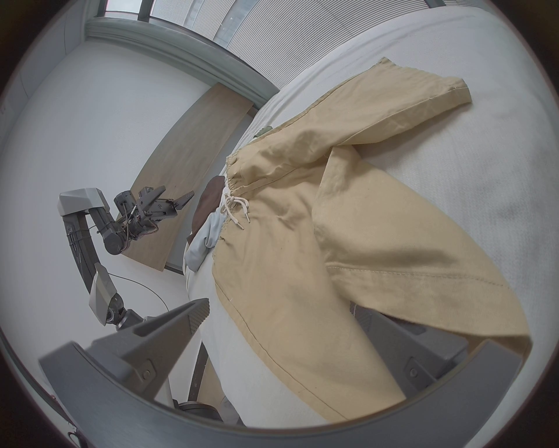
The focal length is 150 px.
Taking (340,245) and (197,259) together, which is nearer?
(340,245)

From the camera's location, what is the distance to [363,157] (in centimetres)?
14.2

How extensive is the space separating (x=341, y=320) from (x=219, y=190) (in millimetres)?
528

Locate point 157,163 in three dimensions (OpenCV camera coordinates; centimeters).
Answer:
(-76.9, -38.4, 75.6)

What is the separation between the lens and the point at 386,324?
0.178 feet

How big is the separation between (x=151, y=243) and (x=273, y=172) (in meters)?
0.92

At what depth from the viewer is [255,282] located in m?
0.20

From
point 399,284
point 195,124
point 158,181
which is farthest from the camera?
point 195,124

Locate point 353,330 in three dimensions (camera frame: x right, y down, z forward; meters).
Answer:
(0.052, 0.074, 0.085)

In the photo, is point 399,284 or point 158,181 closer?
point 399,284

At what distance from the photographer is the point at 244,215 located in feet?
1.04

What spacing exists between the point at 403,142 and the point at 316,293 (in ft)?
0.54

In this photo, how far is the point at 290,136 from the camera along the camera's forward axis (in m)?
0.18

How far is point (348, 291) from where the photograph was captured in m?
0.09

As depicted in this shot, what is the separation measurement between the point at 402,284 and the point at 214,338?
0.30 meters

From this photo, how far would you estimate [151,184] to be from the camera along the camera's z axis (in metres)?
0.74

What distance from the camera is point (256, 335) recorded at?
147 mm

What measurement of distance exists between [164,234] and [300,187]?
938mm

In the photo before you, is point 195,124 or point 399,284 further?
point 195,124

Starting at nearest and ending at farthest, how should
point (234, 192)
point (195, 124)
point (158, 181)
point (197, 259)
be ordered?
point (234, 192) → point (197, 259) → point (158, 181) → point (195, 124)

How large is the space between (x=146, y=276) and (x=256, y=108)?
1600mm

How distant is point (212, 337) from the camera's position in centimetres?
23.1

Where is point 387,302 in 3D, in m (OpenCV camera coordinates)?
(0.058, 0.042, 0.065)
